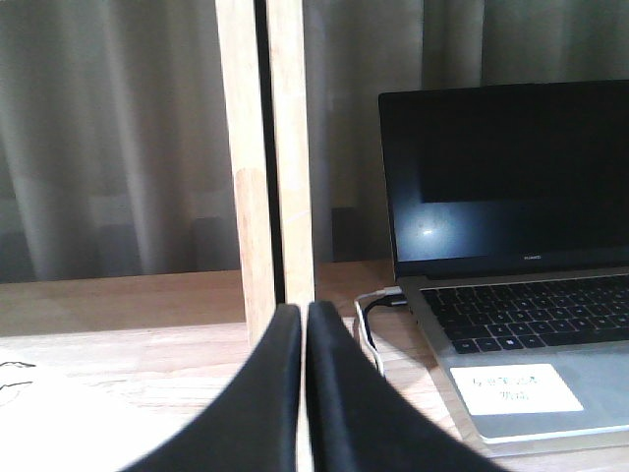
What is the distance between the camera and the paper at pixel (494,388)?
approximately 357 millimetres
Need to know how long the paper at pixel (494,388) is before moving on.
approximately 78 millimetres
